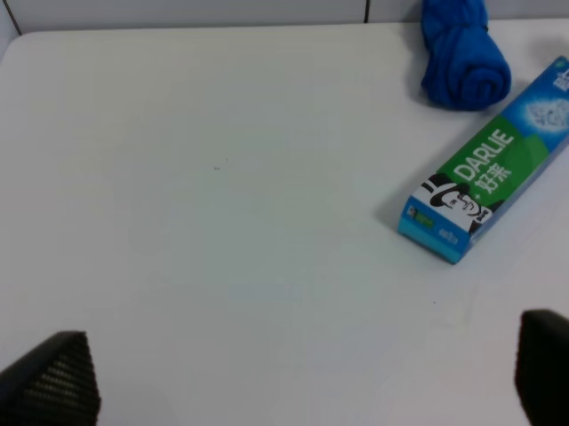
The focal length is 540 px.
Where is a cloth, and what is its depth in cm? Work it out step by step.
Position in the image: (465, 54)
Endpoints: (429, 55), (502, 54)
Size in the image = √((502 − 429)² + (55 − 54)²) = 73 px
Actual size ≈ 6.8 cm
Depth = focal length × actual size ÷ size in the image = 540 × 6.8 ÷ 73 = 50.3 cm
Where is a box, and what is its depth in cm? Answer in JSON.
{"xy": [484, 177], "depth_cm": 42.5}
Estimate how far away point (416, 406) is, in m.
0.36
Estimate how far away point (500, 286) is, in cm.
41.6
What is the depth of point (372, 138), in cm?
51.5
